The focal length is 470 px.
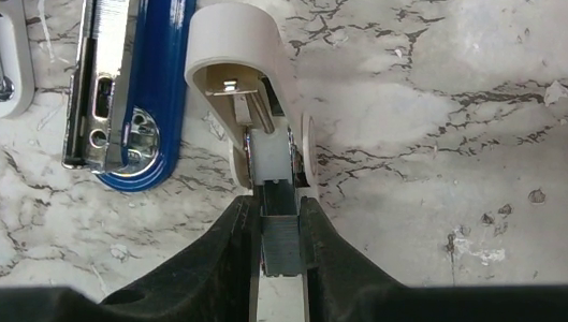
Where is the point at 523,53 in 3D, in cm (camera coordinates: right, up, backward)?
(8.4, 3.8, -15.9)

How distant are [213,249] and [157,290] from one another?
23 millimetres

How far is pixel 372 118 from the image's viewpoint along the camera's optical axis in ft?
0.56

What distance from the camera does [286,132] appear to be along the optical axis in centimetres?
13.7

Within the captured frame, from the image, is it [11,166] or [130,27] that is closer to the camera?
[130,27]

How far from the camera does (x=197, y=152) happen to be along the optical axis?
0.18m

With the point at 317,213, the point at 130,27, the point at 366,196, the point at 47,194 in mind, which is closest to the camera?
the point at 317,213

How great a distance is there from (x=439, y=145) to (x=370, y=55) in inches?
1.63

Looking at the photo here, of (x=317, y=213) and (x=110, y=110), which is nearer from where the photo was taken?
(x=317, y=213)

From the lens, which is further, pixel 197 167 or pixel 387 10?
pixel 197 167

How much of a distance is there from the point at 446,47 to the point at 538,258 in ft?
0.28

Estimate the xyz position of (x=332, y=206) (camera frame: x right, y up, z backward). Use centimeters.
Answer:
(1.9, -1.7, -17.8)

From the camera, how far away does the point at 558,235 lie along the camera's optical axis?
168 mm

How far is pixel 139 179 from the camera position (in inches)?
7.05

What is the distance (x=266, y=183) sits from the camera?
0.478 ft

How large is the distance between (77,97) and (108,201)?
5.5 centimetres

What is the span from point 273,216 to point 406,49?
2.99 inches

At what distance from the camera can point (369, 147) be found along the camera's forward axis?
0.17 m

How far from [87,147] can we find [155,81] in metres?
0.04

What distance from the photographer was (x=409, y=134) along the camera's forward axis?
170mm

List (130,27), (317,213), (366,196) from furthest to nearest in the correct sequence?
(366,196)
(130,27)
(317,213)

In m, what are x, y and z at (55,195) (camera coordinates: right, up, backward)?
(-0.095, -0.014, -0.196)

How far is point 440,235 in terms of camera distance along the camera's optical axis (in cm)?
17.4
